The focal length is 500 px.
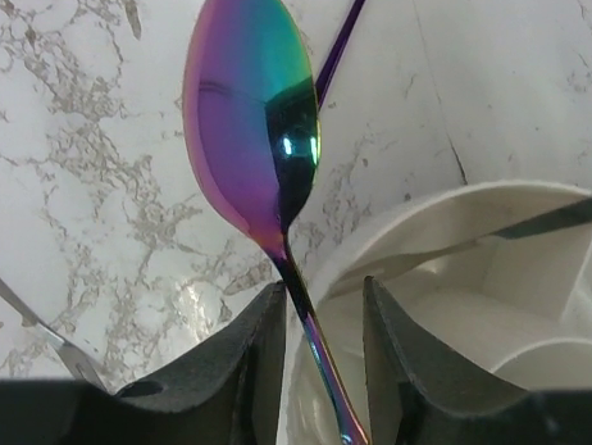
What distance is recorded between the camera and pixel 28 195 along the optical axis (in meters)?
0.246

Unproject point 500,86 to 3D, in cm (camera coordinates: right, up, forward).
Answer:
(10.2, 6.8, 24.6)

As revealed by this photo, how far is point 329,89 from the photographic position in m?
0.246

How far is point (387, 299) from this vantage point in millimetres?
129

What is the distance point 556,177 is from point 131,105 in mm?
213

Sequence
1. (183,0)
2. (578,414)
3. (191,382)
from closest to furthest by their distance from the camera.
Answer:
1. (578,414)
2. (191,382)
3. (183,0)

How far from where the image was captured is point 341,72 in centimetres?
24.6

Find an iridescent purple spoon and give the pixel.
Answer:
(247, 101)

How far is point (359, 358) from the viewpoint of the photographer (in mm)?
239

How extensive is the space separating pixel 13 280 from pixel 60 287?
2.2 centimetres

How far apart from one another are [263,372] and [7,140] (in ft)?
0.679

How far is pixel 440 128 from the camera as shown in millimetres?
246

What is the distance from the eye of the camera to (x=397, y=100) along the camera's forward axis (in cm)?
24.6

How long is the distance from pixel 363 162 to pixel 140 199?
10.9cm

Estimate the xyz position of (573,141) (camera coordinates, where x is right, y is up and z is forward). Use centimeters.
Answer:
(14.1, 4.1, 24.7)

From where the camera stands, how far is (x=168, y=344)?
0.247 meters

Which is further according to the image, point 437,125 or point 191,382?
point 437,125

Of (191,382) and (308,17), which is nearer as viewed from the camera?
(191,382)
